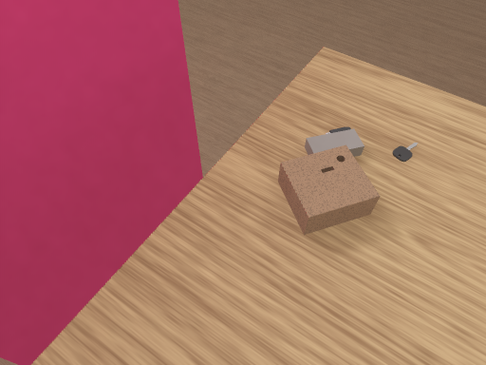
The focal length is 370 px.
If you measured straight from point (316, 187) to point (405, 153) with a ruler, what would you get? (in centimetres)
roughly 17.2 centimetres
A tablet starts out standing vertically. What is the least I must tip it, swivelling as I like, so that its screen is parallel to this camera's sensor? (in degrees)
roughly 54°
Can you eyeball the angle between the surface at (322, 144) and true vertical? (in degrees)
roughly 90°
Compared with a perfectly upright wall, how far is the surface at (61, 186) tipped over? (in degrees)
roughly 0°
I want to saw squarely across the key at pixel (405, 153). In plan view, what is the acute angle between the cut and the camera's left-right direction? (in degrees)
roughly 53°
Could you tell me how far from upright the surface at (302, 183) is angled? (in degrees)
roughly 90°
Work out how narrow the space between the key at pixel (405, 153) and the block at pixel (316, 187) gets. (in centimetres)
roughly 8.1 centimetres
